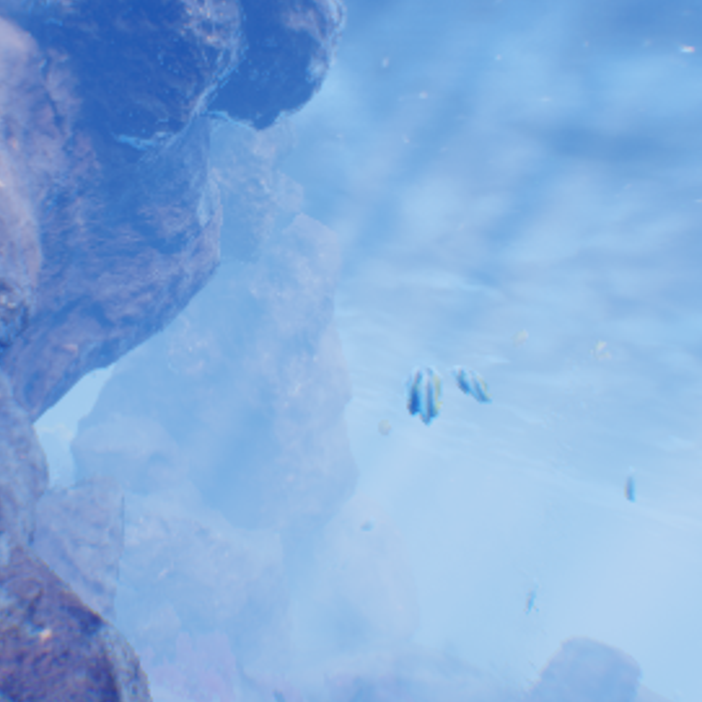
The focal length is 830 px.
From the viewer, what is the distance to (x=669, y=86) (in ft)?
48.9

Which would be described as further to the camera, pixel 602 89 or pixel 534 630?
pixel 534 630

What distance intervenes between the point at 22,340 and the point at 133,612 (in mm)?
11998

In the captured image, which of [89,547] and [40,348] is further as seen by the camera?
[89,547]

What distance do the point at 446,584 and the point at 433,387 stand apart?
55.2 meters

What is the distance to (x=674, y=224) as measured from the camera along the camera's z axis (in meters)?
19.8

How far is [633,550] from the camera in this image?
81234mm

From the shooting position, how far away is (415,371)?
8.71 meters

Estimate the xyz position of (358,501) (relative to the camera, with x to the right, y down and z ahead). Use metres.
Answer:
(0.01, 6.15, 37.91)

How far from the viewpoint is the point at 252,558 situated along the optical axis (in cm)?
2449

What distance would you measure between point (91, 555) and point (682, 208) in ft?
46.0

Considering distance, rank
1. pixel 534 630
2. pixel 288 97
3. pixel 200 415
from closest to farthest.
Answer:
pixel 288 97 → pixel 200 415 → pixel 534 630

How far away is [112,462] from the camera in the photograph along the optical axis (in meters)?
23.4

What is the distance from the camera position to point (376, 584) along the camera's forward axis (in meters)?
34.8

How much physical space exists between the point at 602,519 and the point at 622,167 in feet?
180

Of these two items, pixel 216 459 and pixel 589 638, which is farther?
pixel 216 459

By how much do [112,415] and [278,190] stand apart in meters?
8.78

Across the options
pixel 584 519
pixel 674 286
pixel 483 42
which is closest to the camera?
pixel 483 42

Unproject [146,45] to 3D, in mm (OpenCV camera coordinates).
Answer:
(-2466, -3700, 9343)

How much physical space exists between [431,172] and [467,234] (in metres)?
3.53

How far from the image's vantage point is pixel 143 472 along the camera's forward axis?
2420cm

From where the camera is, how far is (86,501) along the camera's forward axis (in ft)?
45.5

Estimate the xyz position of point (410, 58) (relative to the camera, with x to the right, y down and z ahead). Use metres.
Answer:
(1.13, -5.73, 15.86)
